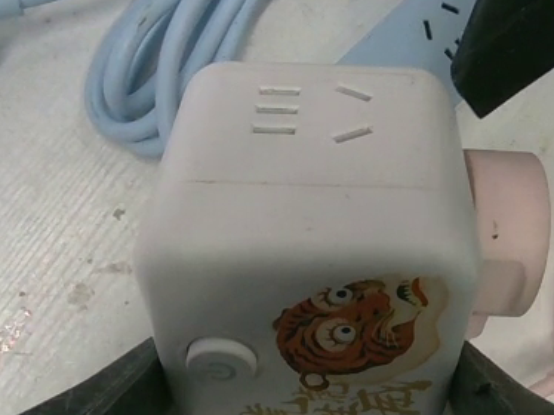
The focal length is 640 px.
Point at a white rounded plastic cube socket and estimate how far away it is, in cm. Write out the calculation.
Pixel: (308, 264)
Endpoints: (138, 242), (480, 252)
Size in pixels = √((480 − 138)² + (252 − 242)²) = 342 px
True size ≈ 5.3 cm
Depth = focal length × true size / size in pixels = 640 × 5.3 / 342 = 9.9 cm
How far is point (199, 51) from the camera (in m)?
0.23
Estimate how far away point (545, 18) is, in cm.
16.0
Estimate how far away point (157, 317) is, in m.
0.11
